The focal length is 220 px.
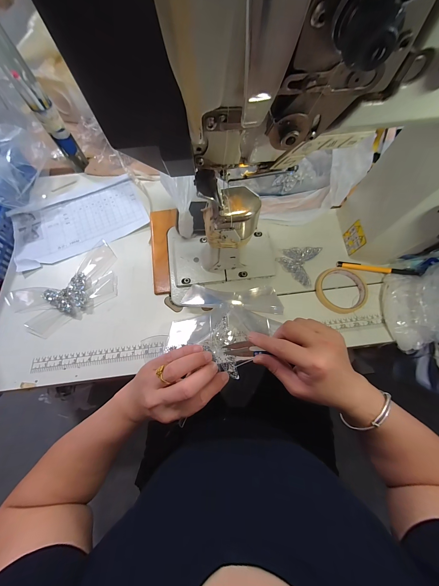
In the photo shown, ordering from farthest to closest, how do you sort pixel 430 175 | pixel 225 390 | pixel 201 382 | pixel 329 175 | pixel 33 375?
1. pixel 225 390
2. pixel 329 175
3. pixel 33 375
4. pixel 430 175
5. pixel 201 382

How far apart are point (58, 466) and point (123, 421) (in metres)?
0.089

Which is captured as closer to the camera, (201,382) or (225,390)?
(201,382)

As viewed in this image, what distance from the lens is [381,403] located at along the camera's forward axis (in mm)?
257

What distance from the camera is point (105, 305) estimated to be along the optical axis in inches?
17.24

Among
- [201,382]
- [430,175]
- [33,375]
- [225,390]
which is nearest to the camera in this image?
[201,382]

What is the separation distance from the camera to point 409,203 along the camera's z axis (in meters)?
0.311

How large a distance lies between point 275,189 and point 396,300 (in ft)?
1.072

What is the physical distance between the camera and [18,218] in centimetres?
53.0

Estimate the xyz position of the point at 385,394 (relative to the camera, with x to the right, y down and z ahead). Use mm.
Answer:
(201, 123, 269)

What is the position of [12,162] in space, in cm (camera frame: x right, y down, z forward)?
(-47.2, -29.7, 50.8)

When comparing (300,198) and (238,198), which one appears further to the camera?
(300,198)

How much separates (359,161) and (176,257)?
36.7 centimetres

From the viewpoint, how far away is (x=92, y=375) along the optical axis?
38.8 centimetres

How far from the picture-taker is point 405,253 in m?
0.403

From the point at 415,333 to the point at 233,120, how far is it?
430mm

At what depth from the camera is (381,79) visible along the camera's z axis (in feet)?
0.434

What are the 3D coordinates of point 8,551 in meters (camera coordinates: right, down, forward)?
(-0.205, 0.252, 0.219)

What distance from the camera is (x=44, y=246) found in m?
0.497

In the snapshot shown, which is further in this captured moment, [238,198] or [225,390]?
[225,390]

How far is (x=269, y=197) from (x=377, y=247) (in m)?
0.234

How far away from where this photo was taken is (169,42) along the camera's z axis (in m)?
0.108

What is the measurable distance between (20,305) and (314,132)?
550mm
